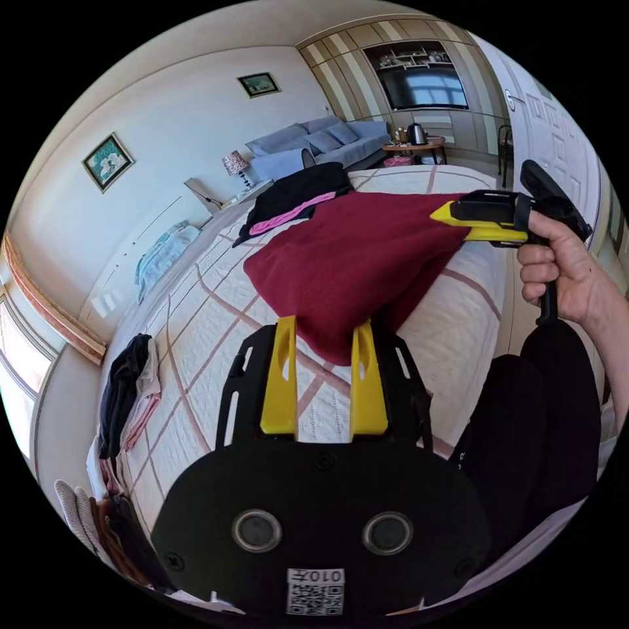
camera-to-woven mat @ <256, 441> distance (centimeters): no woven mat in view
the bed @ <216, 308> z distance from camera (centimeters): 38.1
